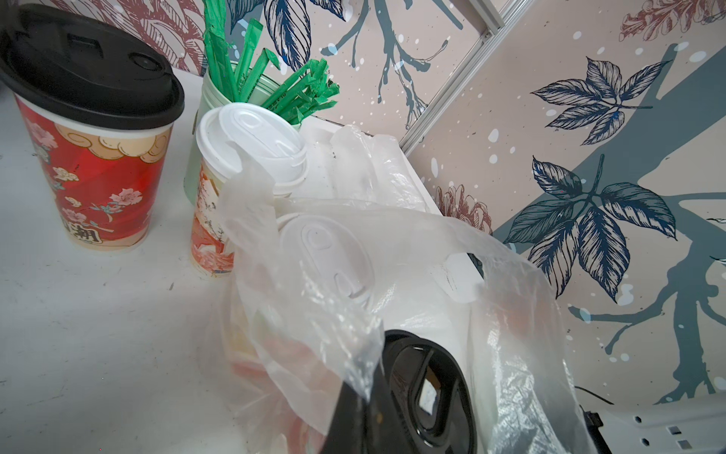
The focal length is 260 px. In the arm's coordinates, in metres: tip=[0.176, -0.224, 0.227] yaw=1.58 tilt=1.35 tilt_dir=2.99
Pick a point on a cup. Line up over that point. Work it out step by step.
Cup: pixel (99, 118)
Where the gripper would land: (216, 453)
Error right in the image ≈ -0.152 m
Error up in the image ≈ 0.113 m
Image right, in the arm's axes = (cos(yaw), sin(yaw)) = (cos(1.58), sin(1.58)) = (-0.009, 1.000)
Image up, in the arm's axes = (-sin(yaw), cos(yaw)) = (-1.000, -0.009)
Move = error right * image right + error up * image up = -0.152 * (-0.009, 1.000) + 0.113 * (-1.000, -0.009) = (-0.112, -0.153) m
Goal = tip + move = (0.176, -0.224) + (-0.112, -0.153) = (0.064, -0.377) m
Length of the move = sqrt((-0.112)^2 + (-0.153)^2) = 0.190 m
Already lined up (within 0.02 m)? 0.190 >= 0.02, so no
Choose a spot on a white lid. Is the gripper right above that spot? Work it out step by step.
White lid: pixel (240, 125)
Where the gripper would land: (216, 453)
Error right in the image ≈ -0.089 m, after correcting for the viewing angle (in raw pixels, the point is right of the landing spot)
Error up in the image ≈ 0.156 m
Image right, in the arm's axes = (cos(yaw), sin(yaw)) = (cos(1.58), sin(1.58)) = (-0.009, 1.000)
Image up, in the arm's axes = (-sin(yaw), cos(yaw)) = (-1.000, -0.009)
Move = error right * image right + error up * image up = -0.089 * (-0.009, 1.000) + 0.156 * (-1.000, -0.009) = (-0.155, -0.090) m
Goal = tip + move = (0.176, -0.224) + (-0.155, -0.090) = (0.021, -0.314) m
Length of the move = sqrt((-0.155)^2 + (-0.090)^2) = 0.179 m
Lined up (within 0.02 m)? 0.179 >= 0.02, so no
